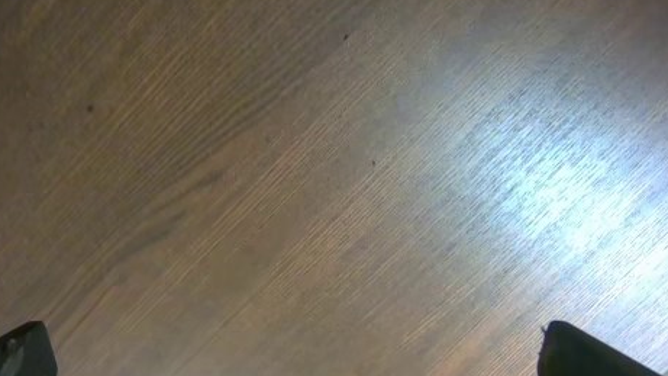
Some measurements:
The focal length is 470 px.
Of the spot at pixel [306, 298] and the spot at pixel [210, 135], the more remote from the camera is the spot at pixel [306, 298].
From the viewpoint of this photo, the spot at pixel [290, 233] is 31.3 cm away.
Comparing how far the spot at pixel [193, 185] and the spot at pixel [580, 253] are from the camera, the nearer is the spot at pixel [193, 185].
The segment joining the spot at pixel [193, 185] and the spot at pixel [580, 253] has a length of 28.2 cm.
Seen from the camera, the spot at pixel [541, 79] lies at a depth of 31.2 cm.
